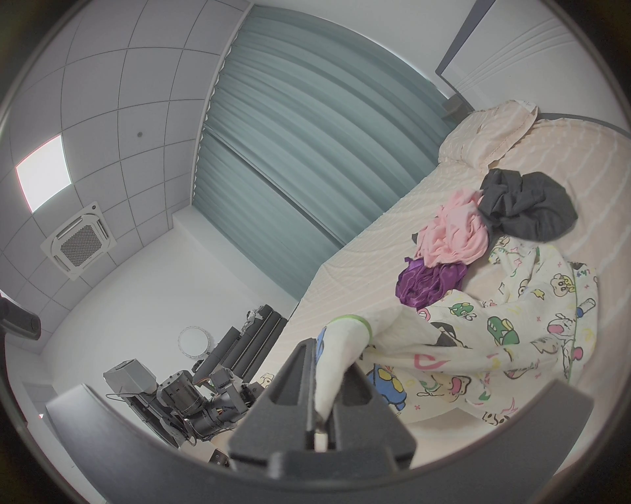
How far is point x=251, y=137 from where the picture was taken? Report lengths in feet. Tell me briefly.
It's about 5.4 feet away.
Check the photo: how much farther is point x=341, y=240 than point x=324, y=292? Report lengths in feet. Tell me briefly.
My estimate is 2.5 feet.
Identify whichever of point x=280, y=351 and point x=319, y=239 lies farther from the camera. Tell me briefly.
That's point x=319, y=239.
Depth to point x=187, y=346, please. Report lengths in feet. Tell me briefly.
6.6 feet.
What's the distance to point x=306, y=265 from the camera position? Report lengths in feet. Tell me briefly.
7.9 feet or so.
